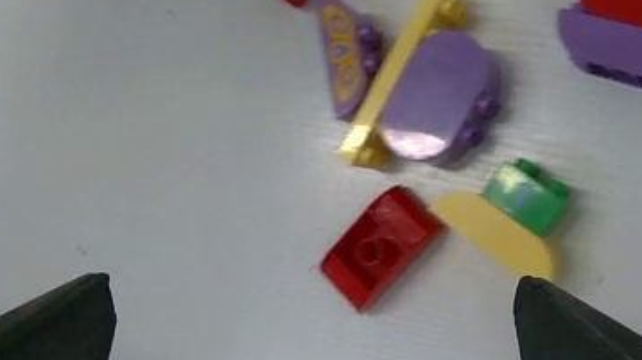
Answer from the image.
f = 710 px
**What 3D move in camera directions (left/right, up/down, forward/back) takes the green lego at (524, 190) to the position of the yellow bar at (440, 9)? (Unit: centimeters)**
3.4 cm left, then 8.4 cm up, then 1.8 cm forward

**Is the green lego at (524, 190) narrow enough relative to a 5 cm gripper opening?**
Yes

